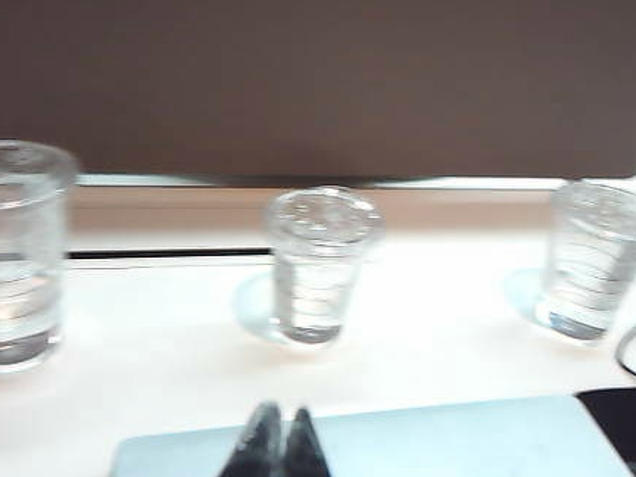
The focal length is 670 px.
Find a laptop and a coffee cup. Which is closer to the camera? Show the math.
Laptop: at (457, 458), depth ≈ 43.7 cm
Coffee cup: at (592, 259), depth ≈ 54.9 cm
Depths: 43.7 < 54.9
Closer: laptop
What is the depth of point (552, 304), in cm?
59.6
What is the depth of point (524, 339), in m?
0.589
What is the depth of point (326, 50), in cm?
69.8
